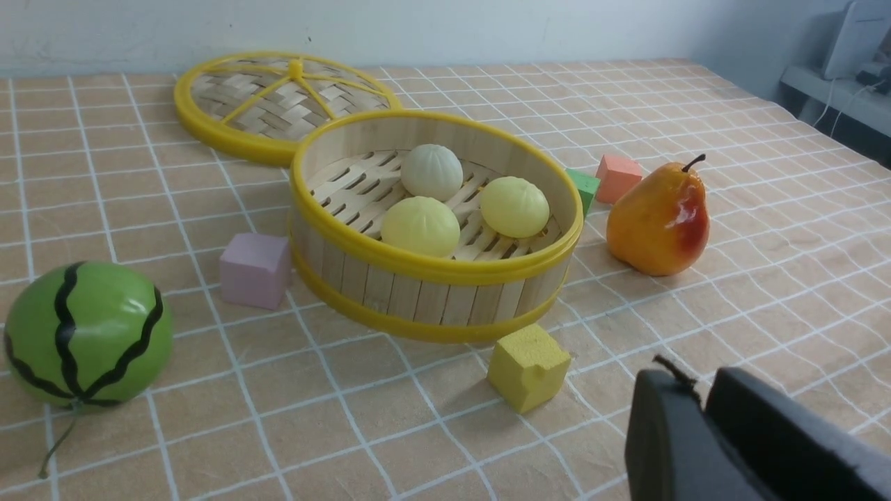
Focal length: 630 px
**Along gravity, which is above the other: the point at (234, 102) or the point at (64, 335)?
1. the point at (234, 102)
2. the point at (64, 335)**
2

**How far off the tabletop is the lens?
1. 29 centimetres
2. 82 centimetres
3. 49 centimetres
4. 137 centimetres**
1

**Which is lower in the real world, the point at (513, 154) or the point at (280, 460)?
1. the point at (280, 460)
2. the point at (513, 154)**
1

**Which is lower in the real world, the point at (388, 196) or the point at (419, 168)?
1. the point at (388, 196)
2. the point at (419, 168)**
1

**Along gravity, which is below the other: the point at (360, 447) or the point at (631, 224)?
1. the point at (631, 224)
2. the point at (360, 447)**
2

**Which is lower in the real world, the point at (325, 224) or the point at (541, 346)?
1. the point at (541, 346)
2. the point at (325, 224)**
1

